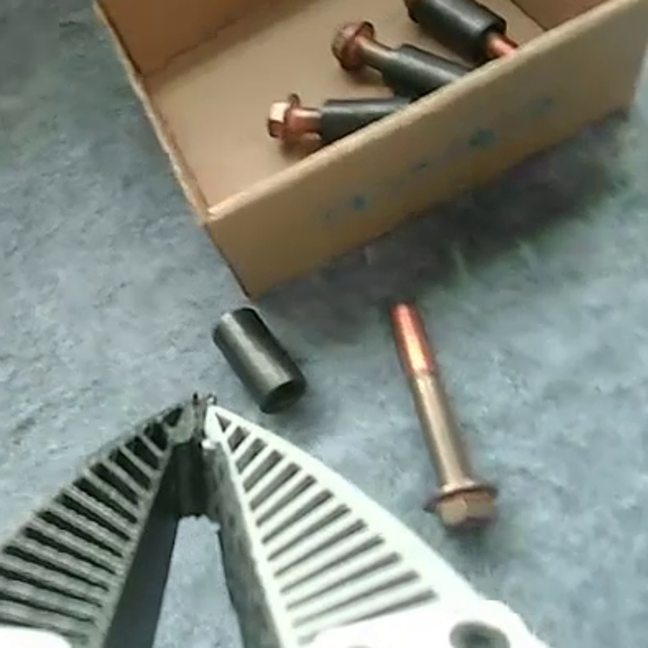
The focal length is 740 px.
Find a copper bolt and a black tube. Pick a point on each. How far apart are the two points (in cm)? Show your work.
Copper bolt: at (464, 502), depth ≈ 19.8 cm
Black tube: at (245, 339), depth ≈ 24.5 cm
Gap in the image plane ≈ 7.1 cm
Depth gap = 24.5 − 19.8 = 4.7 cm
Total distance = √(gap in the image plane² + depth gap²) = √(7.1² + 4.7²) = 8.5 cm
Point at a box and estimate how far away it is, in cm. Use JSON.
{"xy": [222, 22], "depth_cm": 34.5}
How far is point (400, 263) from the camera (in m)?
0.259
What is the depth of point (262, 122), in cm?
31.1
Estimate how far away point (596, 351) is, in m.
0.223
